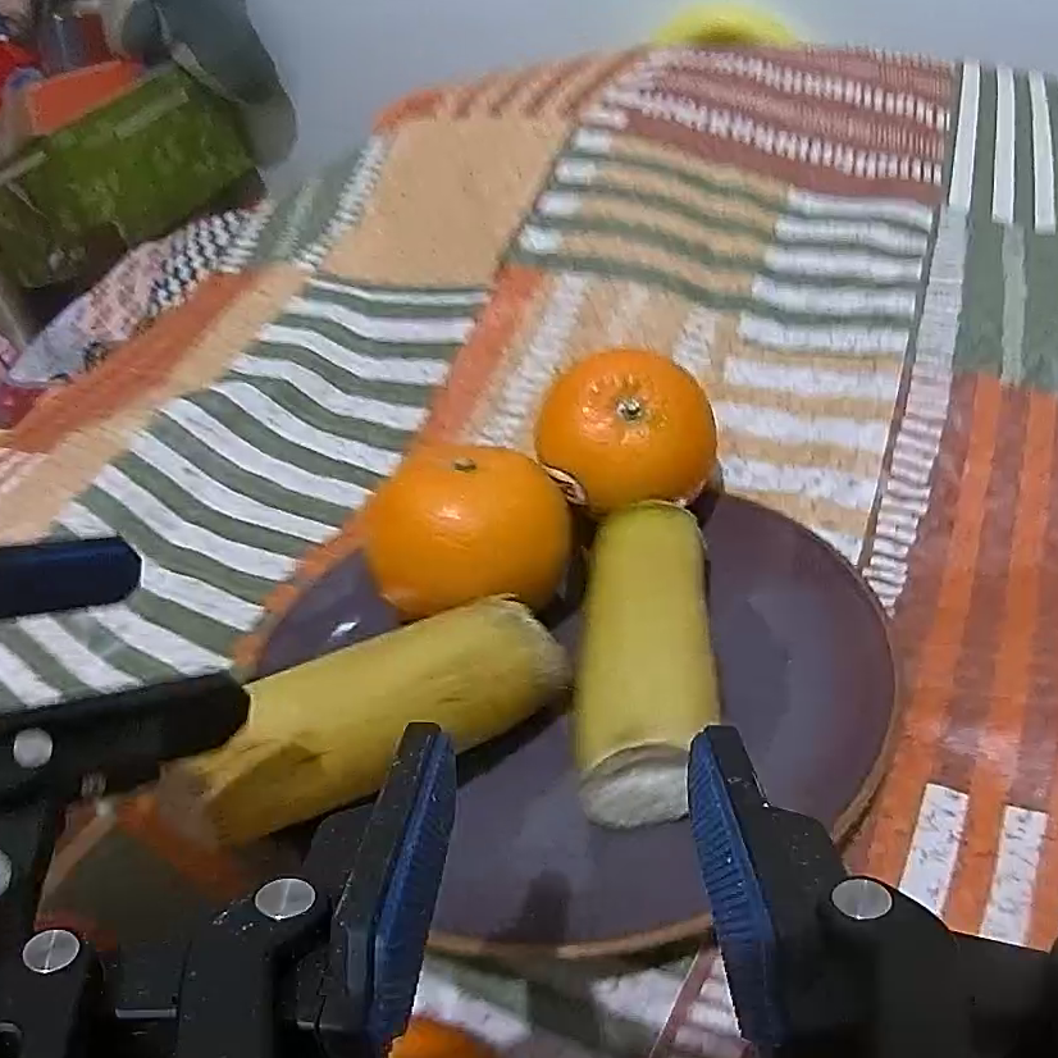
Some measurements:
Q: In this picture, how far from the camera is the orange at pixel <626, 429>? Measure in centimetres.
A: I'd estimate 25.2 cm.
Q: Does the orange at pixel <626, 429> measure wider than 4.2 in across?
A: Nope
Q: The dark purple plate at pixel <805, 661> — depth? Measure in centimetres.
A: Roughly 22.2 cm.
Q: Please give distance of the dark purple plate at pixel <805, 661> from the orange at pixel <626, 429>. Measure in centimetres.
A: Roughly 9.2 cm.
